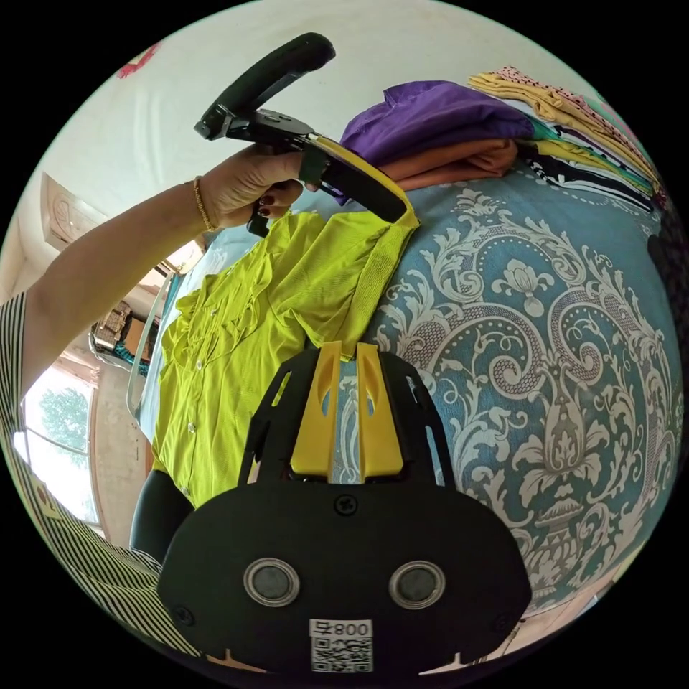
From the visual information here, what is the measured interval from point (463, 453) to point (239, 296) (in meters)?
0.53

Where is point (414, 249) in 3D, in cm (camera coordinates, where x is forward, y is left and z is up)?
(24.5, -9.3, 13.6)

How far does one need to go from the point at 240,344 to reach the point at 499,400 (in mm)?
417

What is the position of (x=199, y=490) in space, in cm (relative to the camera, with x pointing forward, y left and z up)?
(29.8, 31.6, -30.3)

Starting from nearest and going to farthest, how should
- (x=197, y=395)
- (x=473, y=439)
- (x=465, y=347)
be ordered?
1. (x=473, y=439)
2. (x=465, y=347)
3. (x=197, y=395)

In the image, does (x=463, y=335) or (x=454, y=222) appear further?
(x=454, y=222)

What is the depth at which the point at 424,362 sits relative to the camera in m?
0.20

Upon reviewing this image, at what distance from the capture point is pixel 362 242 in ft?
0.89

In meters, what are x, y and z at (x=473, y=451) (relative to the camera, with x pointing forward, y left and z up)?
(0.144, -0.113, -0.090)

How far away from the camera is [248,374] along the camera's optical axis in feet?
1.09

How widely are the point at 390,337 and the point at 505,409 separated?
0.14 metres

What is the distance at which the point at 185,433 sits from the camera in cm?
38.5

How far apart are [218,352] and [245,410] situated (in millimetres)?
185

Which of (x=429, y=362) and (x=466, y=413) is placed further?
(x=429, y=362)

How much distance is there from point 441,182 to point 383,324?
0.29 m

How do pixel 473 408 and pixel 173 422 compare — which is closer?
pixel 473 408

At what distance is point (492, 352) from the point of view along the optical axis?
6.47 inches

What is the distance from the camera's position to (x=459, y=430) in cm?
15.7

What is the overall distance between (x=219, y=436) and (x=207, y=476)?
102mm

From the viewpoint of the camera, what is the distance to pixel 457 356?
0.593 feet

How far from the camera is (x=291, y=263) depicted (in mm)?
360

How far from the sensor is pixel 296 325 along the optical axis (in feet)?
0.94

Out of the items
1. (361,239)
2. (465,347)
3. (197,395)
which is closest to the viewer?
(465,347)
